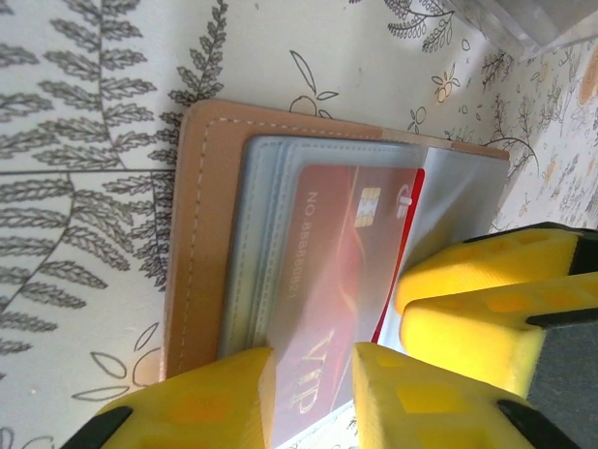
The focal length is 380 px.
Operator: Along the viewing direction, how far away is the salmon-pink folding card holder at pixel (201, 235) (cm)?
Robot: 7.5 cm
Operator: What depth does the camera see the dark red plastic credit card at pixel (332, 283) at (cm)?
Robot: 10.6 cm
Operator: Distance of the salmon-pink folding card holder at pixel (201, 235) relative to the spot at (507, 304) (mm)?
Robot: 81 mm
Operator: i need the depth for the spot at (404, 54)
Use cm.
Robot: 10.6 cm
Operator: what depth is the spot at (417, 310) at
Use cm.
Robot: 11.3 cm
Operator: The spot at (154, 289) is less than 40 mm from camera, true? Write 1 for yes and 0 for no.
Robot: 0
